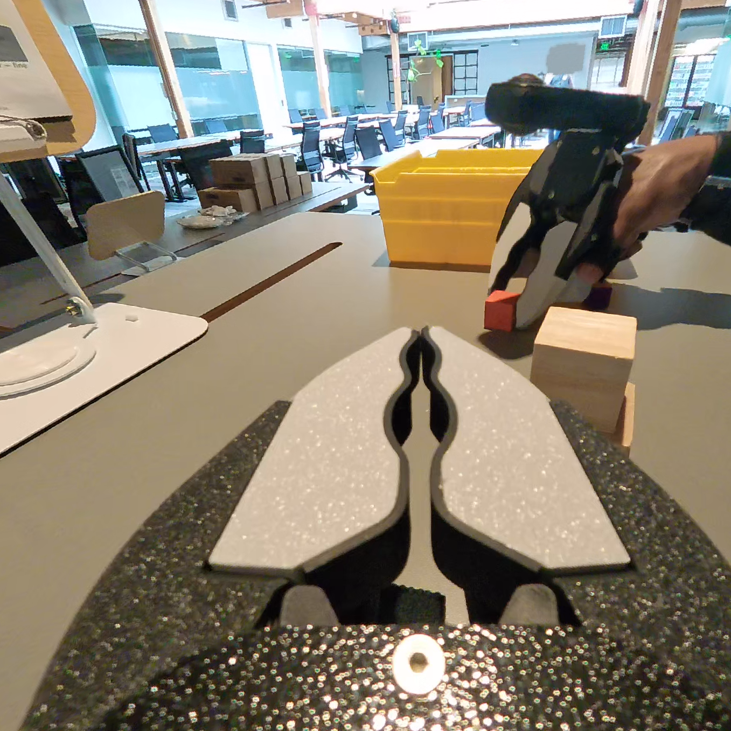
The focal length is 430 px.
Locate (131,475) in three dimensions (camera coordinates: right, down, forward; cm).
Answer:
(-12.9, 6.3, 26.6)

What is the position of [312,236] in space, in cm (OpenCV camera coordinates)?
(-7.0, -18.9, 66.3)

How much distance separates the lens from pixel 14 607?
204 millimetres

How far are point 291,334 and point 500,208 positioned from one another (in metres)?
0.260

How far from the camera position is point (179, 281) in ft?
1.780

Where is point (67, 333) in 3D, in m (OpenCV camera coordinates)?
(-0.255, -0.027, 0.423)

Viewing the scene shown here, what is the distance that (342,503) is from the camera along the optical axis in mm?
74

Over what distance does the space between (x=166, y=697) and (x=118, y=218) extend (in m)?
2.078

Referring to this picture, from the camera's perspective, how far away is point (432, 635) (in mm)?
52

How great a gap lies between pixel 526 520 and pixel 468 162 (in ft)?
2.155

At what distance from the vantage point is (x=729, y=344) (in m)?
0.307

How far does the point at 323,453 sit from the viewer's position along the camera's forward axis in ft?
0.277

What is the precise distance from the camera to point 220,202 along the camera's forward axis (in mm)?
2677

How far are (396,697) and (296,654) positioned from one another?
0.49 inches

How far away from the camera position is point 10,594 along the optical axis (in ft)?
0.689

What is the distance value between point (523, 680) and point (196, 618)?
1.66 inches

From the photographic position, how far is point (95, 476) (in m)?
0.269
